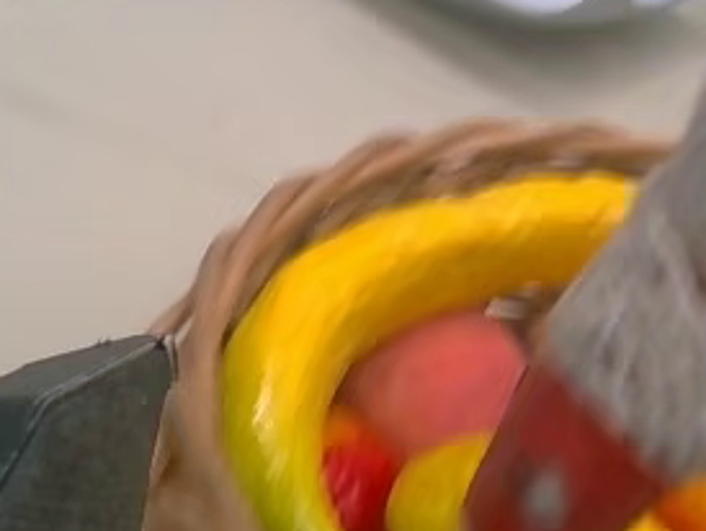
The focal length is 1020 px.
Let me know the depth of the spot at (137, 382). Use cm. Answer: 9.3 cm
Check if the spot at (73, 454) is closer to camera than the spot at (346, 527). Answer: yes
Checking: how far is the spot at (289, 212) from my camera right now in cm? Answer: 21.8 cm
